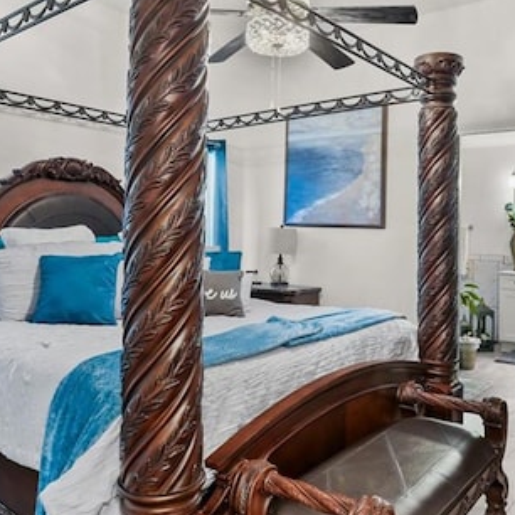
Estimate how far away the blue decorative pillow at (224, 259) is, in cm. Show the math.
Edge pixels: (206, 256), (242, 256)
Physical size ~ 28.1 cm
Size in the image = 242 - 206 = 36 px
Focal length ~ 540 px
Depth = focal length * physical size / size in the image = 540 * 28.1 / 36 = 421.5 cm
